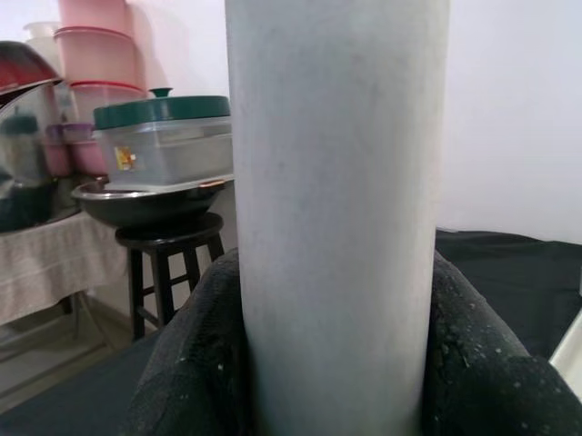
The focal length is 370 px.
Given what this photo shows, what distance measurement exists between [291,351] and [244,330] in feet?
0.036

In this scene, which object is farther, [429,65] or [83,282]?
[83,282]

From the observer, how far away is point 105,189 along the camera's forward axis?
89.8cm

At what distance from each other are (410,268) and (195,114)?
0.825 m

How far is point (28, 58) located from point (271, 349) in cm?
107.0

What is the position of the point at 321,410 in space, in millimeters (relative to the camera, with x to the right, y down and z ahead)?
(5, 32, 60)

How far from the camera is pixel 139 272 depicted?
951 millimetres

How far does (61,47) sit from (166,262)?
0.635 meters

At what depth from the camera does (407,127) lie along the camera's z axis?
5.4 cm

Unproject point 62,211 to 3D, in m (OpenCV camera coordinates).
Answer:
(-0.587, -0.015, 0.948)

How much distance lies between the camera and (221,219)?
946mm

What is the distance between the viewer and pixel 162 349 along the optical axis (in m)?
0.061

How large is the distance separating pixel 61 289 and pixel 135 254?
21.5cm

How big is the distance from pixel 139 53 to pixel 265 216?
3.912 feet

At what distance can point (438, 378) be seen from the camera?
62mm

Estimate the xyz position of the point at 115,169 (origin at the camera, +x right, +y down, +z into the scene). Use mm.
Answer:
(-419, -114, 881)

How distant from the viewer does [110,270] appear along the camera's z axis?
101.2 cm

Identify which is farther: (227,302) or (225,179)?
(225,179)

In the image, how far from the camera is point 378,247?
5.5 cm

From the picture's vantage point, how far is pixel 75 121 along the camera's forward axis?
38.52 inches

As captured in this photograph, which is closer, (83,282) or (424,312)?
(424,312)
